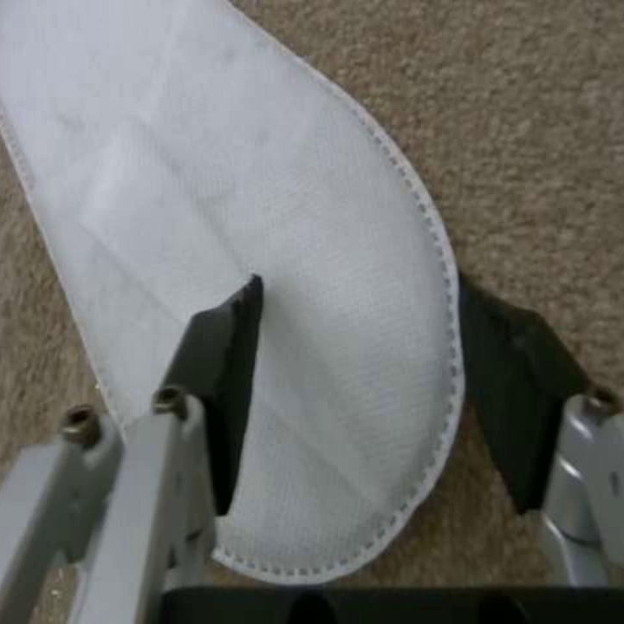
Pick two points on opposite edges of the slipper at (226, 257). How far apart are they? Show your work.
Physical size ≈ 12.2 cm
Edges: (75, 319), (419, 180)
Size in the image = √((419 − 75)² + (319 − 180)²) = 371 px
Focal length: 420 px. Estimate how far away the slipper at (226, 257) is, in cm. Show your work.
Distance from the camera = focal length × physical size / size in the image = 420 × 12.2 / 371 = 13.8 cm
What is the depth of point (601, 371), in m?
0.115
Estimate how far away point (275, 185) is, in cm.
13.9
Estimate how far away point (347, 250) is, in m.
0.130
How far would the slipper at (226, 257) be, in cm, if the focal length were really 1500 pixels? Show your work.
Distance from the camera = focal length × physical size / size in the image = 1500 × 12.2 / 371 = 49.3 cm
